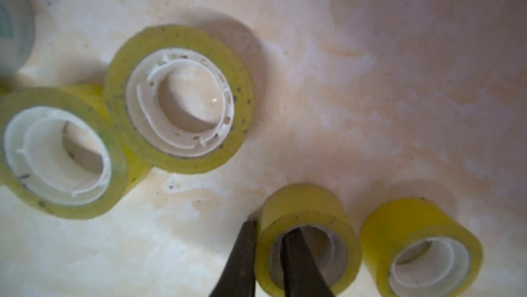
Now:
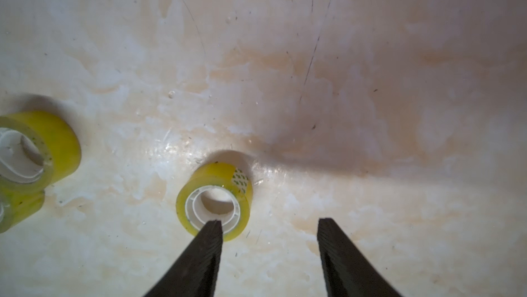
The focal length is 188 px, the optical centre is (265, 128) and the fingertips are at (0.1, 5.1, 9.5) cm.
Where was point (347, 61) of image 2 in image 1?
out of view
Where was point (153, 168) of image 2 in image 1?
[337, 181]
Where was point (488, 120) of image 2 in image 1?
out of view
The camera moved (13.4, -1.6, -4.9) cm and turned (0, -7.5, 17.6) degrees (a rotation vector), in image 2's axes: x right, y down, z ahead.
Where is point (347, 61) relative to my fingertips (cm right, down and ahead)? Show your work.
Same point in image 1: out of view, so can't triangulate
Depth by eye ≈ 11.7 cm
Right of the camera ≈ 5.1 cm
Down from the camera ≈ -3.9 cm
From the fingertips = (right, down, depth) - fingertips = (5.1, -3.9, 11.7) - (0.1, 5.1, 9.5) = (5.0, -9.0, 2.2) cm
Between the fingers? no
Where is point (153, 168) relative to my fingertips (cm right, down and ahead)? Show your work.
Same point in image 1: (337, 181)
Lens distortion: small
Without the rotation = (337, 181) rotated by (0, 7.5, -17.6) degrees = (380, 155)
Parallax in x = 380 - 153 = 227 px
Pixels from centre = 380 - 265 = 115 px
Depth = (focal length * move right - pixels from centre * move ahead) / parallax = (188 * 13.4 - 115 * (-4.9)) / 227 = (2519.2 - (-563.5)) / 227 = 3082.7 / 227 = 13.6 cm
Right of the camera ≈ -8.2 cm
Down from the camera ≈ 2.7 cm
From the fingertips = (right, down, depth) - fingertips = (-8.2, 2.7, 13.6) - (0.1, 5.1, 9.5) = (-8.3, -2.4, 4.1) cm
Between the fingers? no
